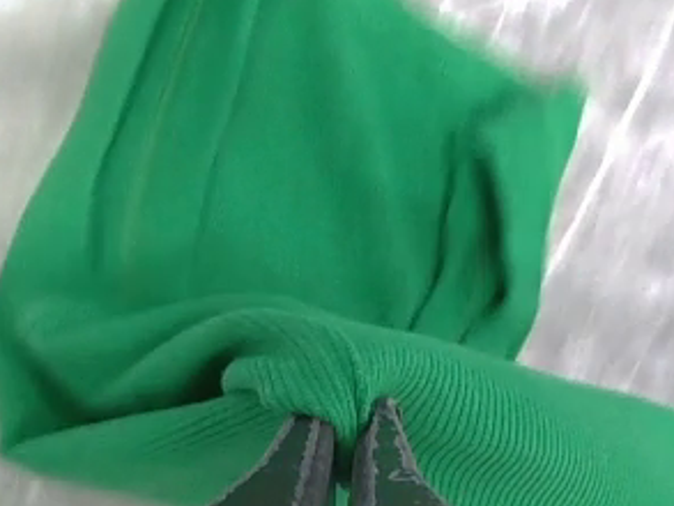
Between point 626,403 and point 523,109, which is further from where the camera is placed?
point 523,109

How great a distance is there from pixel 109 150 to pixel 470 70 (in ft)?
0.449

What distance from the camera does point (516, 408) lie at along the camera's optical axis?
18.6 centimetres

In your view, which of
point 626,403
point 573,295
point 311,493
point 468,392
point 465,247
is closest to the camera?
point 311,493

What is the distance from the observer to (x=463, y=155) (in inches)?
13.05

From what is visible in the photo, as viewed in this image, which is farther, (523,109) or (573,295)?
(573,295)

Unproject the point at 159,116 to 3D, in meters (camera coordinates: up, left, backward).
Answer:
(0.041, 0.054, -0.281)

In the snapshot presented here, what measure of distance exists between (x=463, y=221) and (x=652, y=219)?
120 mm

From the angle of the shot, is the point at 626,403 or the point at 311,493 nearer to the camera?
the point at 311,493

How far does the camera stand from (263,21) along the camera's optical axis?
293mm

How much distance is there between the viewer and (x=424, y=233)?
1.077 ft

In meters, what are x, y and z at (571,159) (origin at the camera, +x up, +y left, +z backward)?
(0.039, -0.098, -0.374)

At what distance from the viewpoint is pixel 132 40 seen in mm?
273

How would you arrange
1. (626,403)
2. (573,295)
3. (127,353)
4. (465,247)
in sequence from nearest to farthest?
1. (626,403)
2. (127,353)
3. (465,247)
4. (573,295)

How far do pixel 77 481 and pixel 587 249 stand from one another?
231 mm

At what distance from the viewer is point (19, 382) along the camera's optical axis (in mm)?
262

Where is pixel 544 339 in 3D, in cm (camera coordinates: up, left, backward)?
(-3.7, -8.8, -37.6)

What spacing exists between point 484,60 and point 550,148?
0.041m

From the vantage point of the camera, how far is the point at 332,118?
0.306m

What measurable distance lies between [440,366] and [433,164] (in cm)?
16.3

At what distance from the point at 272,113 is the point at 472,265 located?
0.309 ft

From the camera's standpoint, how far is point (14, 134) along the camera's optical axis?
0.866 ft

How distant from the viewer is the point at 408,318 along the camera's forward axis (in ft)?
1.069
